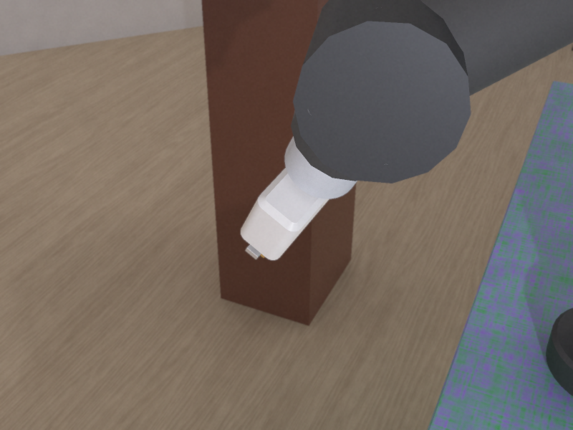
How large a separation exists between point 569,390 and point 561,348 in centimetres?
3.7

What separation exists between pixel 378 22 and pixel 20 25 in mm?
3372

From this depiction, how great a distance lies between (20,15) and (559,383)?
3270 mm

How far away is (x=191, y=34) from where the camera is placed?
3.632 metres

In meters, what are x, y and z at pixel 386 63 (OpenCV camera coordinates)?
(0.051, -0.077, 0.353)

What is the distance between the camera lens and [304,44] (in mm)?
1369

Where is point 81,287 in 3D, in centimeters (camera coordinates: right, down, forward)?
(-56.1, 19.9, 189.5)

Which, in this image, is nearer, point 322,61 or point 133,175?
point 322,61

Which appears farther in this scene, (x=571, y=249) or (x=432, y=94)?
(x=571, y=249)

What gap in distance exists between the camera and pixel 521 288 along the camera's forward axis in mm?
760

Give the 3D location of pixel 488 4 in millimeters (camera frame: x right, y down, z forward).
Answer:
(111, -115, 378)

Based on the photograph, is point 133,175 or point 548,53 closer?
point 548,53

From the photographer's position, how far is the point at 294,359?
1671mm

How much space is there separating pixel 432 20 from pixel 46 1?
3343 mm

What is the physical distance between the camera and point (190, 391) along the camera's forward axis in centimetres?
158.6

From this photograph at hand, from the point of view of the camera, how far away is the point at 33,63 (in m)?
3.279

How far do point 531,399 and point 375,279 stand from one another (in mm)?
1301

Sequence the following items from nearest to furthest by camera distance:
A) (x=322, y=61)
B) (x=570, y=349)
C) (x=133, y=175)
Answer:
(x=322, y=61)
(x=570, y=349)
(x=133, y=175)

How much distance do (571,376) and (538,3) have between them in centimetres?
37.4

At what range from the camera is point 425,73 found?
353 millimetres

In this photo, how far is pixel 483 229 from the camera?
2133 mm

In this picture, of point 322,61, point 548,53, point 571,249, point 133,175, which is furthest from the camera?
point 133,175

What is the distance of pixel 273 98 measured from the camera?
4.799 feet
